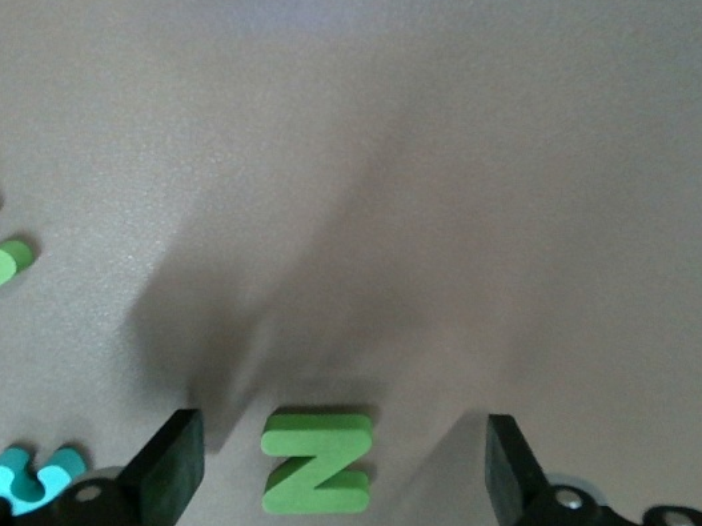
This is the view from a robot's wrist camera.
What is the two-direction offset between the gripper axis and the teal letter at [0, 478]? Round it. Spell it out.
left: nine centimetres, then down: zero centimetres
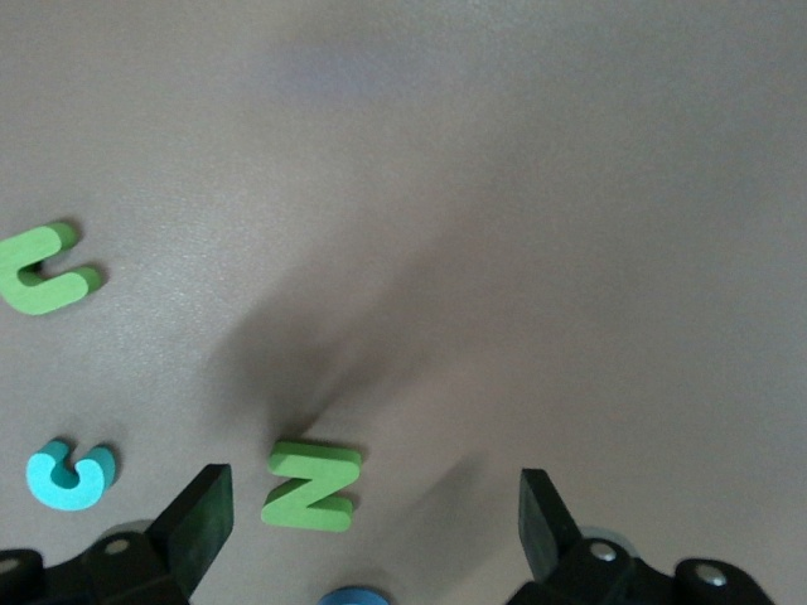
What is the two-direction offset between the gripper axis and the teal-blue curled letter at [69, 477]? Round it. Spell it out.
left: eleven centimetres, then up: zero centimetres
